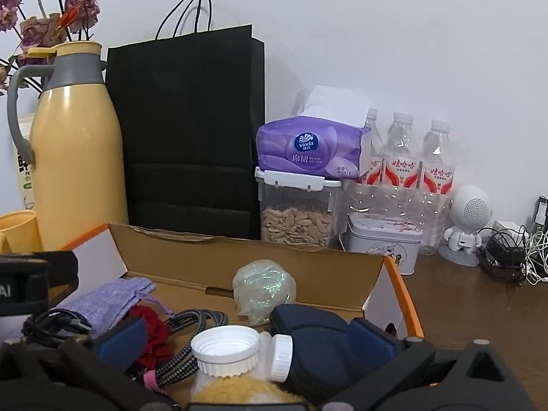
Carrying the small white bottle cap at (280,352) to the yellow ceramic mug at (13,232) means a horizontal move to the left in the frame.
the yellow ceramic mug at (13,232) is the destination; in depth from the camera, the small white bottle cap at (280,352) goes farther
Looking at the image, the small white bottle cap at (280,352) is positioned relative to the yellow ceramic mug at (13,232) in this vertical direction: down.
